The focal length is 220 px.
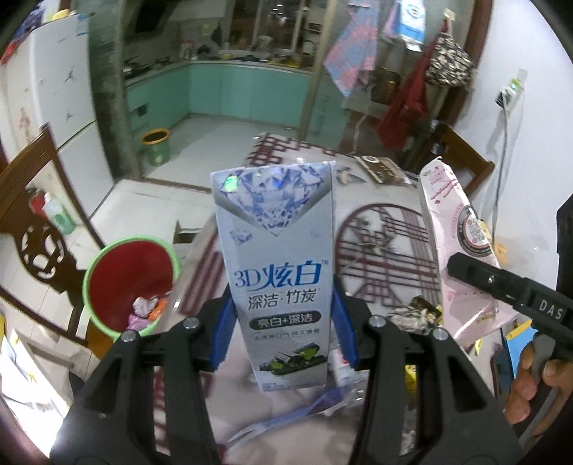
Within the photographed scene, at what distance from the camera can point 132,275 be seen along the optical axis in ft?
1.508

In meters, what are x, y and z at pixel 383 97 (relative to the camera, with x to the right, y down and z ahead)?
(0.472, -0.609, 0.854)

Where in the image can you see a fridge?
(53, 89)

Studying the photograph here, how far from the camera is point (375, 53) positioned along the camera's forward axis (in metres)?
0.678

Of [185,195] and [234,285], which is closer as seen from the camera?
[234,285]

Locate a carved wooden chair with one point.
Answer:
[39, 229]

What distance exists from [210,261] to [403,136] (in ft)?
3.648

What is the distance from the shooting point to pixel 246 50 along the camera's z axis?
2.141 metres

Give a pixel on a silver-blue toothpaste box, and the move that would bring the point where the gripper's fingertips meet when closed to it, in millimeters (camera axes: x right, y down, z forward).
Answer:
[277,264], offset (-3, -18, -42)

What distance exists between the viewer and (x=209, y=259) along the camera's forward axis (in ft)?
1.128

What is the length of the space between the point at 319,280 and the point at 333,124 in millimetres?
1195

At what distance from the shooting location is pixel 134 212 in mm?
1276

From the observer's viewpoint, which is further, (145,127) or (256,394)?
(145,127)

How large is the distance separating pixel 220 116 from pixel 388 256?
8.696 ft

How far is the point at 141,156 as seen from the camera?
1.596 metres

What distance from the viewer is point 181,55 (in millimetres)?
1971

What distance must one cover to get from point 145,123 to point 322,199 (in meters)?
2.209

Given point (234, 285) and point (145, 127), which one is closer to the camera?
point (234, 285)

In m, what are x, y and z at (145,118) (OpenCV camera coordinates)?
(-1.289, -0.986, 1.565)

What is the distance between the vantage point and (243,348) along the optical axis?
260mm
